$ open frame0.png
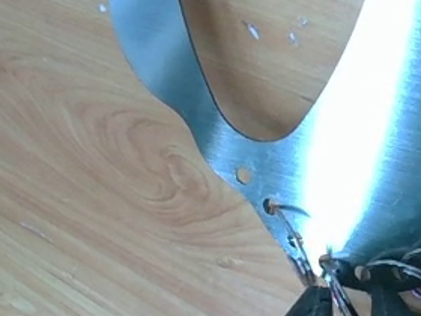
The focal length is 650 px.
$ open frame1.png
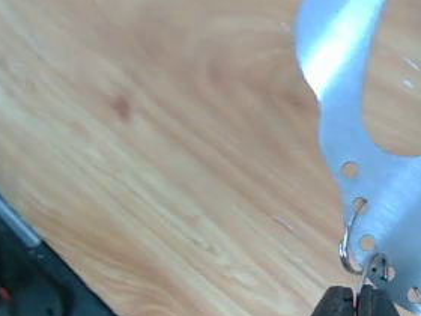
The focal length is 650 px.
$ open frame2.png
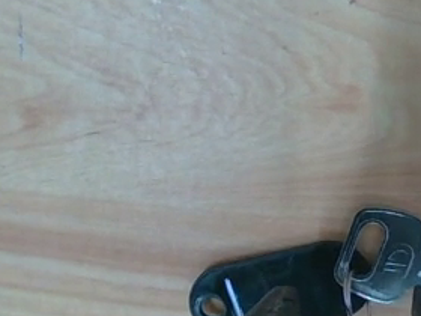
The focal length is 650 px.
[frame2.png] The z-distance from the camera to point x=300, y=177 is 0.159 m.
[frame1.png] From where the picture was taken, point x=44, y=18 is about 0.441 m away.
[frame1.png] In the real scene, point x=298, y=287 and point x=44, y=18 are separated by 0.248 m, point to point.
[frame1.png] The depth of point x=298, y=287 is 0.296 m.
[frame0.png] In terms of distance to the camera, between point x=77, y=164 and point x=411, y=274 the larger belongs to point x=77, y=164.
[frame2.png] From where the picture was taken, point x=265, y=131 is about 0.158 m away.
